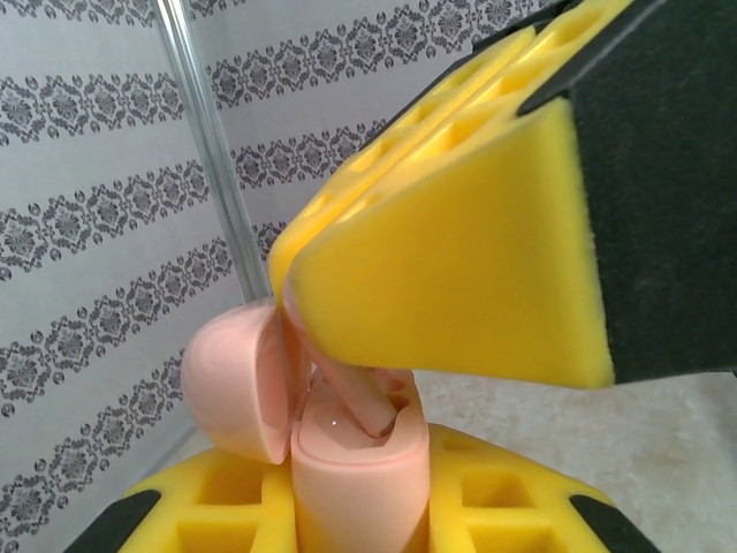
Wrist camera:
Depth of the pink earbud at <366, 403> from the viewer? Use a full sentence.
The pink earbud at <366, 403> sits 7.0 cm from the camera.
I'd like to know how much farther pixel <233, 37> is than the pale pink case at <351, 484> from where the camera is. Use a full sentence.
The camera's distance to pixel <233, 37> is greater than its distance to the pale pink case at <351, 484> by 62.0 cm.
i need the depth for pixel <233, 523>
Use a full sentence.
From where the picture was taken, pixel <233, 523> is about 6.4 cm away.
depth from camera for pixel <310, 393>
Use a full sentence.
The camera is separated from pixel <310, 393> by 8.2 cm.
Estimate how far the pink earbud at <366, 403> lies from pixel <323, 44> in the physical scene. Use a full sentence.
Going straight from pixel <323, 44> to the pink earbud at <366, 403> covers 67.5 cm.
